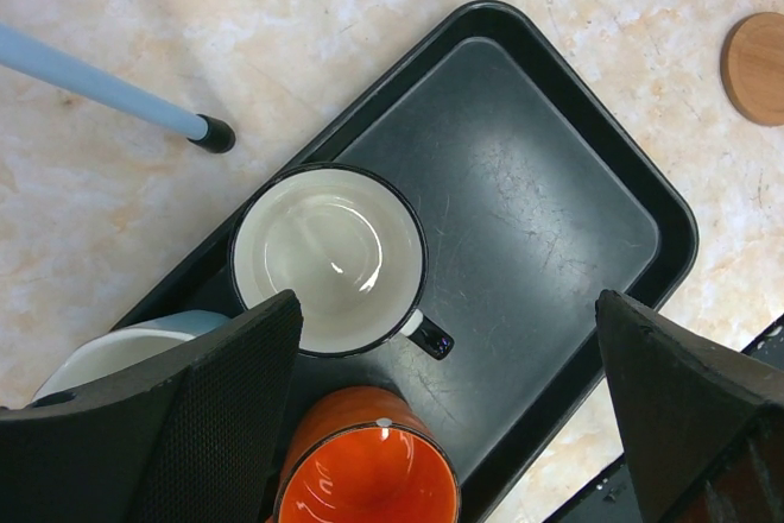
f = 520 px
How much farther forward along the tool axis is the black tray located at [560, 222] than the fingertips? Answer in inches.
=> 6.4 inches
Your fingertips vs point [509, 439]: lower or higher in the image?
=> Higher
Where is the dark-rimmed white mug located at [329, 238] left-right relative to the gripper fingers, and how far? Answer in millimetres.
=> Left: 57 millimetres
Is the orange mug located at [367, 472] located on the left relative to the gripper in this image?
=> Yep
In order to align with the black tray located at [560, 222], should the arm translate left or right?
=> Right
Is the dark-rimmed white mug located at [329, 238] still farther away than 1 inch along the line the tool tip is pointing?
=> Yep
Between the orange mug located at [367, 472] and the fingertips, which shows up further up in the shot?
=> The fingertips
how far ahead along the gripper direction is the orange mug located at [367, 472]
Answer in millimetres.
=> 13 millimetres
